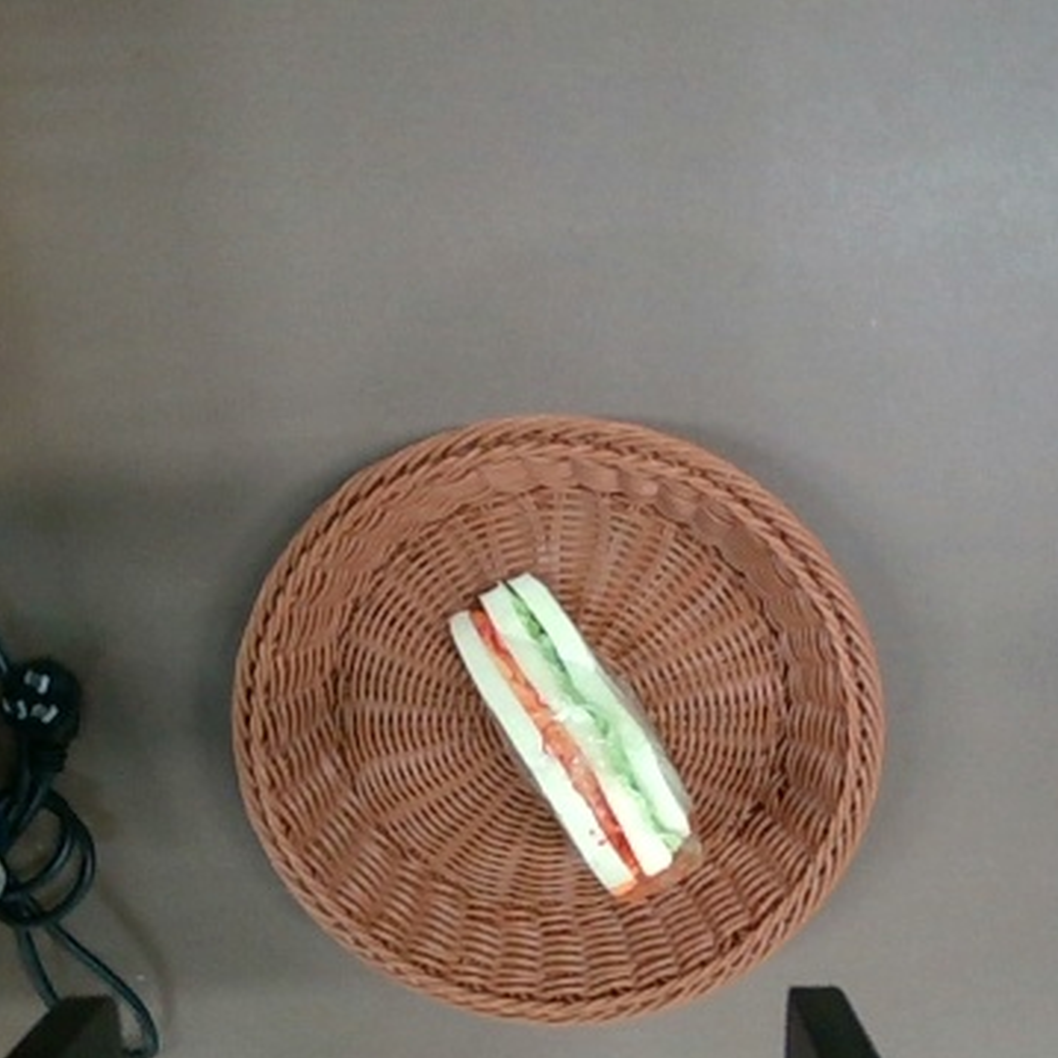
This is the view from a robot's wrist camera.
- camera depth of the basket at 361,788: 57 cm.
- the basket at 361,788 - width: 29 cm.
